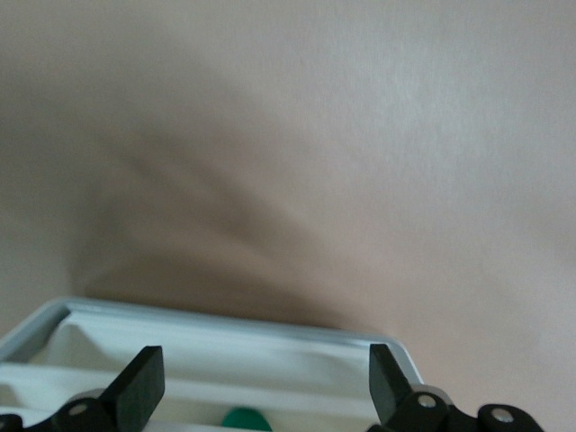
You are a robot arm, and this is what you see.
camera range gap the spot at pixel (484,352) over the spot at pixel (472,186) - 0.049 m
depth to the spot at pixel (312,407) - 0.204 m
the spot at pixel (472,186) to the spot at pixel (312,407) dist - 0.185 m
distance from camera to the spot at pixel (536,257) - 0.269 m
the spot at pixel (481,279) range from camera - 0.276 m
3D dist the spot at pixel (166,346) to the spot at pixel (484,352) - 0.266 m
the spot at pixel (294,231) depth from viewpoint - 0.263 m
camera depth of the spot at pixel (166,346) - 0.263 m
